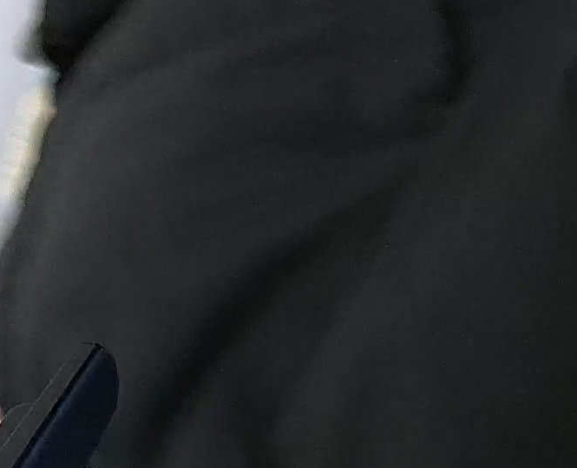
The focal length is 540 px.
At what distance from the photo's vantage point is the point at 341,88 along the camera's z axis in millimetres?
147

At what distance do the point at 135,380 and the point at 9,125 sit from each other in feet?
5.047

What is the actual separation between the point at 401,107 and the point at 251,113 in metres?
0.049

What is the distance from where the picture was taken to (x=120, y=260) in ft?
0.583

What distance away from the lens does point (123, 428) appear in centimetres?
16.2

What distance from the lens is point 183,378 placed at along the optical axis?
6.00 inches

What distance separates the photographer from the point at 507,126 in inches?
4.32

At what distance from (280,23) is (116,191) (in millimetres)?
84

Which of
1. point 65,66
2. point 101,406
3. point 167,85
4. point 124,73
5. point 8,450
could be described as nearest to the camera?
point 8,450

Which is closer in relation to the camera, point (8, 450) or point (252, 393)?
point (8, 450)

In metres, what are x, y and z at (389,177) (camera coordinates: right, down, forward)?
(0.025, -0.014, 0.131)

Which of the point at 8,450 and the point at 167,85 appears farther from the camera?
the point at 167,85

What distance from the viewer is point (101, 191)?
19.7 centimetres

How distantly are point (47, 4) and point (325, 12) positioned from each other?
0.367 metres

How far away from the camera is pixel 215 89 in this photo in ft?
0.581

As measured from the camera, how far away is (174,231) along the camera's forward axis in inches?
6.51

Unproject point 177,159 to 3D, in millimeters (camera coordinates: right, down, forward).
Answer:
(-37, -24, 174)

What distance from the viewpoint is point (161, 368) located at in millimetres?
155

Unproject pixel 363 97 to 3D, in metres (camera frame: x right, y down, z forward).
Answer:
(0.020, -0.037, 0.142)

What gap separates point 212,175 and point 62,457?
3.87 inches

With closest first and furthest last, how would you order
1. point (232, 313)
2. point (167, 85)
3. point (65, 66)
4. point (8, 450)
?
point (8, 450) < point (232, 313) < point (167, 85) < point (65, 66)

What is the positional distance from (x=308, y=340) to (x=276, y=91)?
0.075 metres

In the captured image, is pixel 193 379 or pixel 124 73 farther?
pixel 124 73
